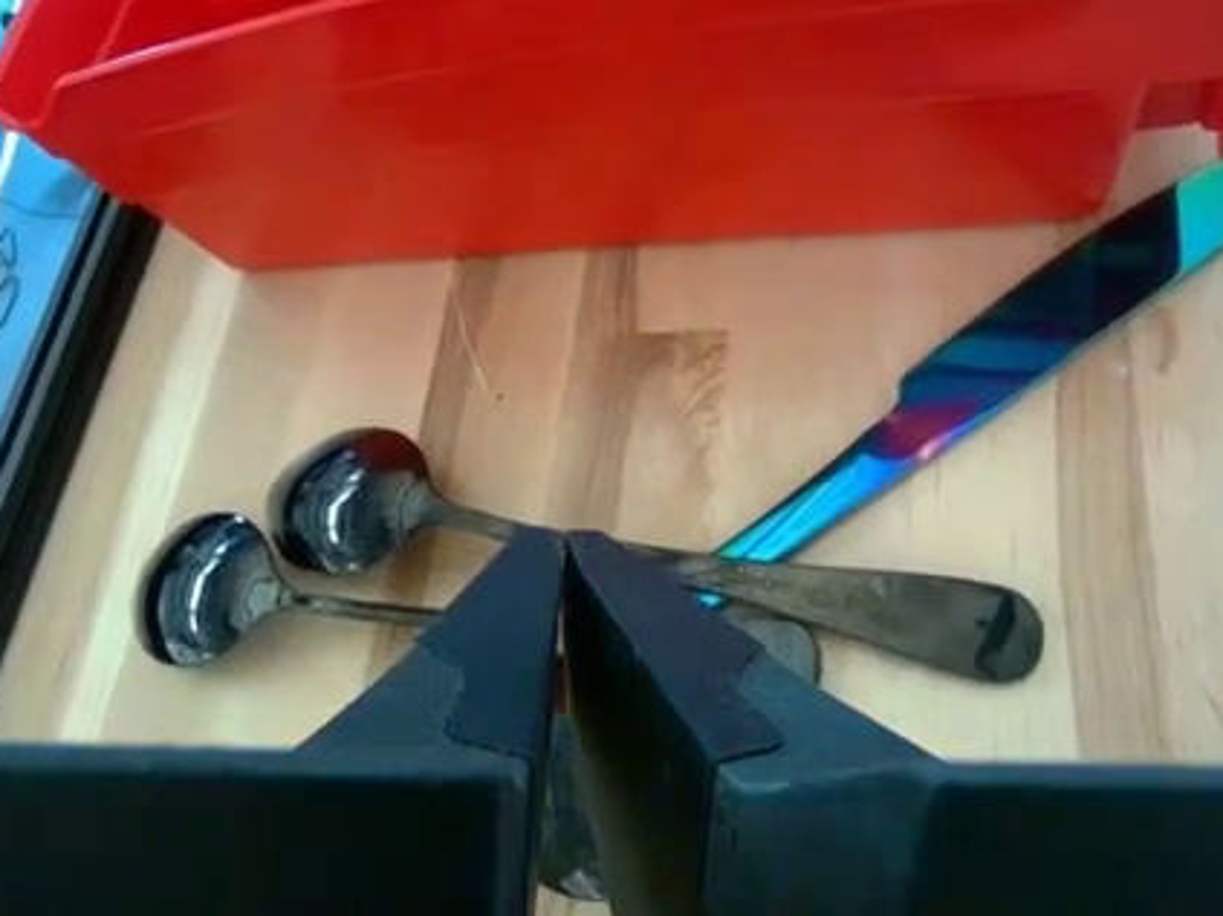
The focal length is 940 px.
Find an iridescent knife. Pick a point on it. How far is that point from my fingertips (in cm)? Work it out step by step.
Where the fingertips would meet: pixel (561, 576), depth: about 11.0 cm
Iridescent knife: pixel (1155, 244), depth: about 20.8 cm
Forward = object depth - fingertip depth = 20.8 - 11.0 = 9.8 cm
Right of the fingertips: about 14.3 cm
Down from the fingertips: about -5.7 cm
Straight-line distance = sqrt(forward^2 + right^2 + down^2) = sqrt(9.8^2 + 14.3^2 + (-5.7)^2) = 18.2 cm
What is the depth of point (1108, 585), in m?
0.186
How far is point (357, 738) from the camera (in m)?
0.060
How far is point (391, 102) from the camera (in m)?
0.229
